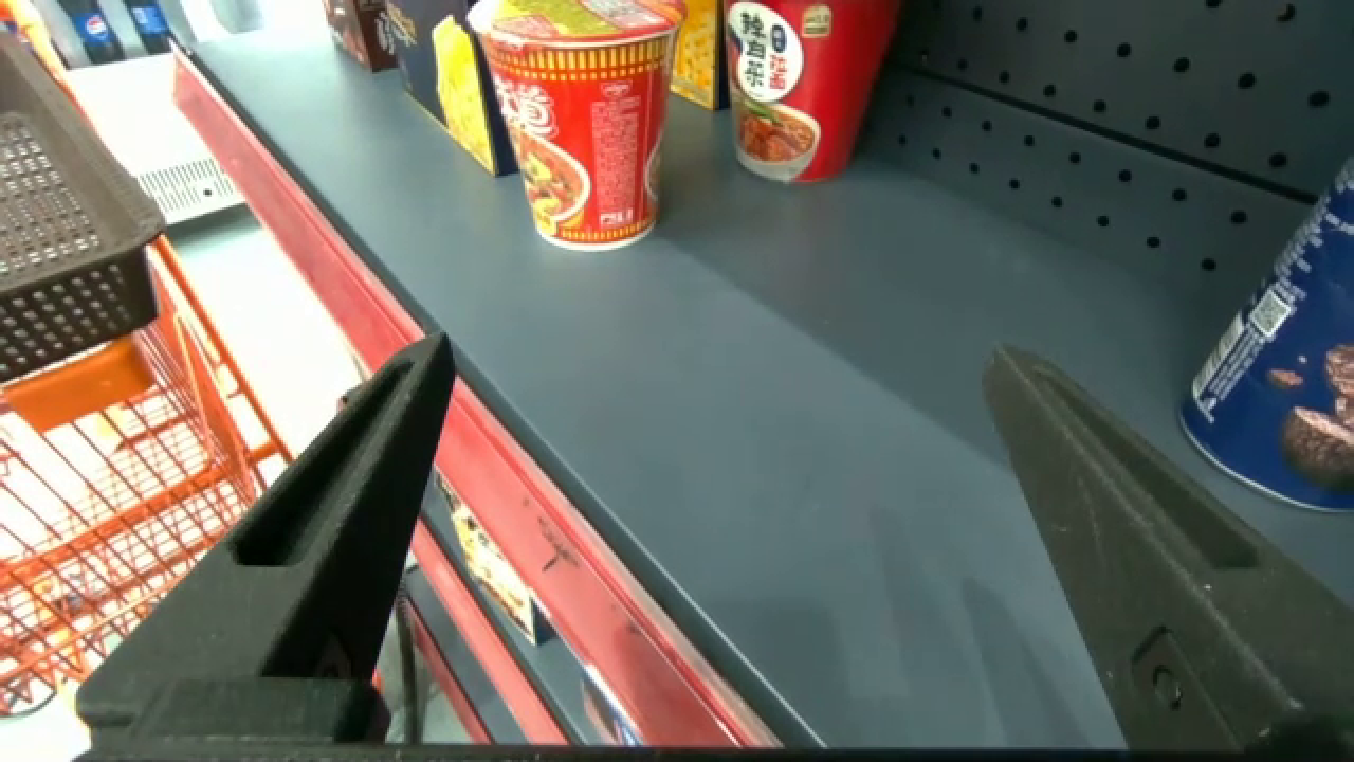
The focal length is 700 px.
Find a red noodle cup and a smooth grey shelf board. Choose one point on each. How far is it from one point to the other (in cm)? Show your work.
Red noodle cup: at (807, 43), depth: about 36.3 cm
Smooth grey shelf board: at (726, 371), depth: about 29.8 cm
Offset in the image plane: about 17.9 cm
Depth offset = 36.3 - 29.8 = 6.5 cm
Total distance = sqrt(offset in the image plane^2 + depth offset^2) = sqrt(17.9^2 + 6.5^2) = 19.0 cm
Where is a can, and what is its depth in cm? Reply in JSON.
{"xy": [1266, 411], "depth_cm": 23.9}
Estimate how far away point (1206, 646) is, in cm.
7.2
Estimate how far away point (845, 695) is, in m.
0.203
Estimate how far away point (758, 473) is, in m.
0.260
